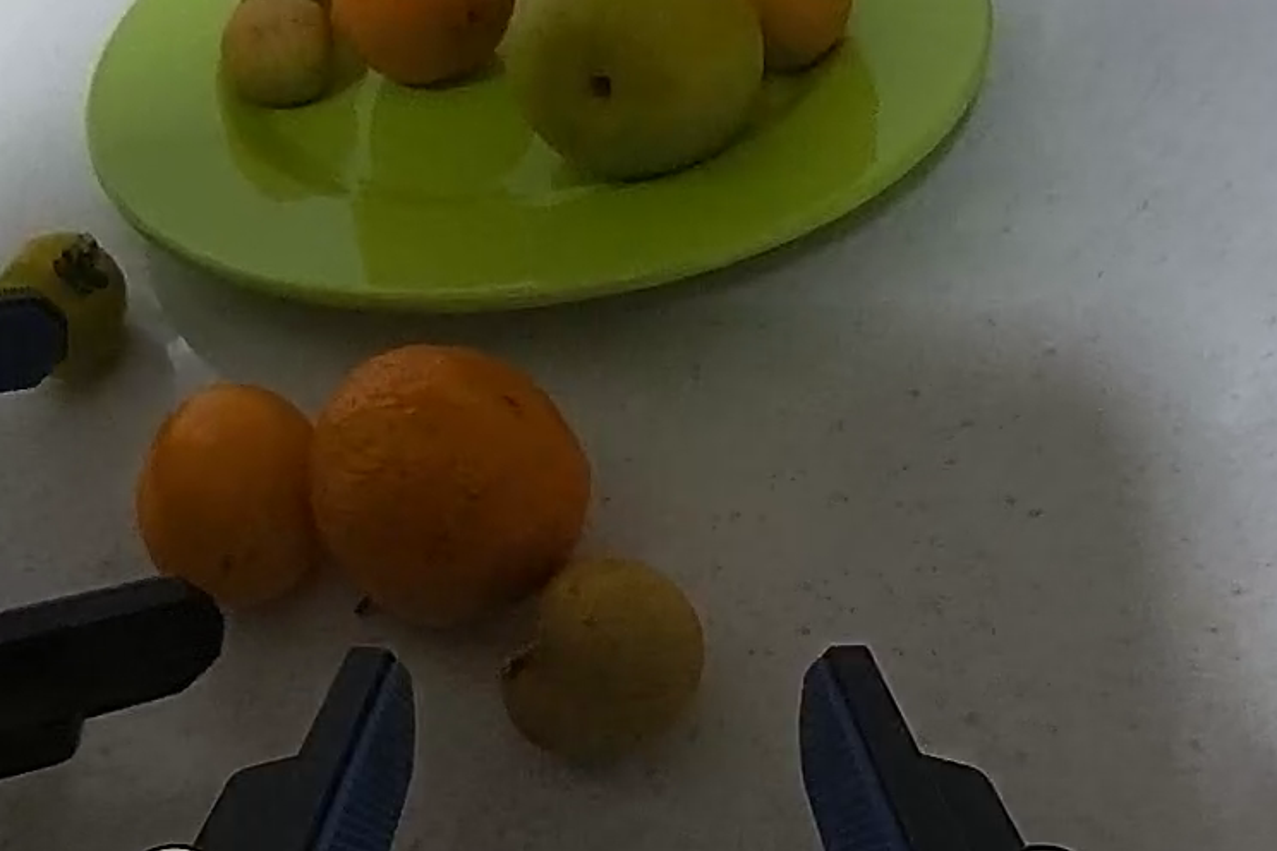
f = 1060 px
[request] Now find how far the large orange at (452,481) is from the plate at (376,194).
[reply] Around 9.8 centimeters.
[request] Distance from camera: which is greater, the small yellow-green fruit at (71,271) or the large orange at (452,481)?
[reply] Farther: the small yellow-green fruit
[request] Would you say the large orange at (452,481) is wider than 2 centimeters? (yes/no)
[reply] yes
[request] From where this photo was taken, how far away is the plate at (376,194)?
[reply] 21.4 centimeters or so.
